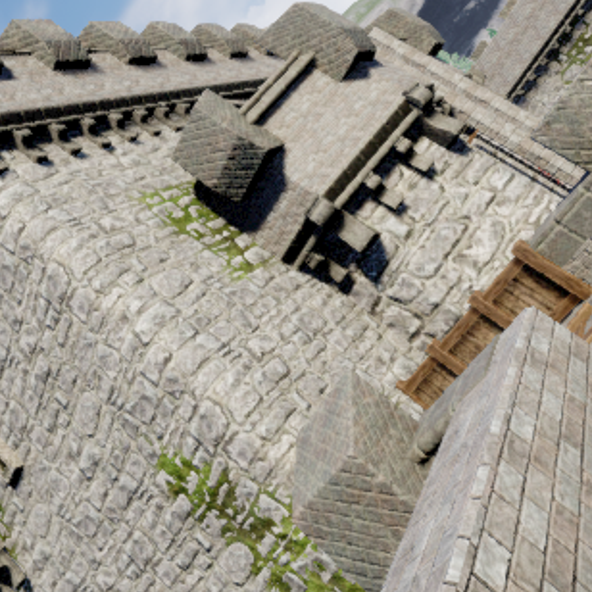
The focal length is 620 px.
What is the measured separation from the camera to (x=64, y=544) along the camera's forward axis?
42.3 ft

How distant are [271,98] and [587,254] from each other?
6.56 meters

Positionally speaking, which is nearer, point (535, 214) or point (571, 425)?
point (571, 425)

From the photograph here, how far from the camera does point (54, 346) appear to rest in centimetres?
1097

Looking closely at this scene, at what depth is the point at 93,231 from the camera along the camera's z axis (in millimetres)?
10785

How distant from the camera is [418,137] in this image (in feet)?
44.4

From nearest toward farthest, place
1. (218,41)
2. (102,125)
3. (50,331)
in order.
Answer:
(50,331) → (102,125) → (218,41)

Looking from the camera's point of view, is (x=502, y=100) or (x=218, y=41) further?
(x=218, y=41)

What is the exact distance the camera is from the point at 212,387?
9.87 m

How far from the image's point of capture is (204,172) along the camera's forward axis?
12563 mm

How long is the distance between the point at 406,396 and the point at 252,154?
538 cm

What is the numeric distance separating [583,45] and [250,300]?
1313 inches

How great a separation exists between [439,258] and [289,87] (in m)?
4.75

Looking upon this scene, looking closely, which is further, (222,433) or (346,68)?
(346,68)

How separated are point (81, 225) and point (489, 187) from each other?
8258 millimetres

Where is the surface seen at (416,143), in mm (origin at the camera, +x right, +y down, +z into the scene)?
(2485, -3330, 13505)

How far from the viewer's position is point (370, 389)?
7.73 m

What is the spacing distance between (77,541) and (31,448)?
208cm

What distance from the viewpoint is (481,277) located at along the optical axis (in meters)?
12.8

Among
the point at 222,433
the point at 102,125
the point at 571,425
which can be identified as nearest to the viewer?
the point at 571,425

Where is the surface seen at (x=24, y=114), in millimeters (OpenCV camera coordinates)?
(-5725, -3834, 11876)

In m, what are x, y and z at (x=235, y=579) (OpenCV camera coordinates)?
(-1.11, 4.67, 10.92)

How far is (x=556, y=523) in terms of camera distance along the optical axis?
175 inches
